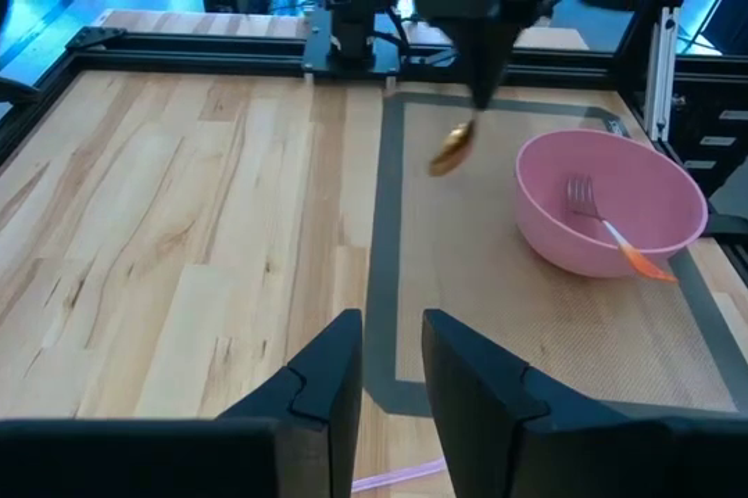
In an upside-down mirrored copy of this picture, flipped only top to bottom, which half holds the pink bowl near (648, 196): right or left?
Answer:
right
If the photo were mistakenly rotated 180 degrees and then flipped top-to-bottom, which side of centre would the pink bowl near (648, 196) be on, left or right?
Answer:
left
